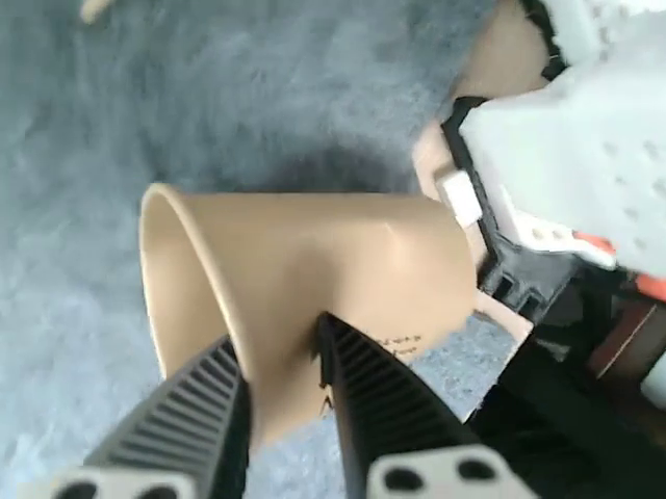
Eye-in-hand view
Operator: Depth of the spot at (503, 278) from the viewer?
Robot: 7.6in.
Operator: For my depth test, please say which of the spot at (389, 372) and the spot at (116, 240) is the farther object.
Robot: The spot at (116, 240).
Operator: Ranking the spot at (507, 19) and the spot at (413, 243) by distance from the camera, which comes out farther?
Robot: The spot at (507, 19).
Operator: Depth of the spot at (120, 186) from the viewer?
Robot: 6.2in.
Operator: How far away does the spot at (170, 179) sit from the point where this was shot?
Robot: 6.3in.
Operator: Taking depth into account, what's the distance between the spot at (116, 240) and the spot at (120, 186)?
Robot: 0.7in.
